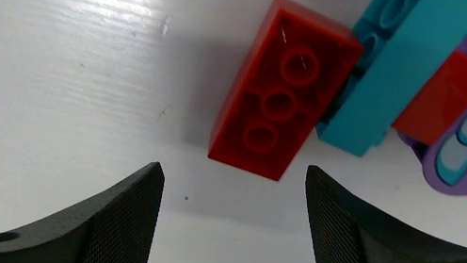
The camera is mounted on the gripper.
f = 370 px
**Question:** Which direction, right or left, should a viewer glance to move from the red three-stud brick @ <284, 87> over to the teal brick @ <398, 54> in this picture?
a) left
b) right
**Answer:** b

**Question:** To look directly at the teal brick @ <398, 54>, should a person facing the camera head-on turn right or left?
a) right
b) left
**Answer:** b

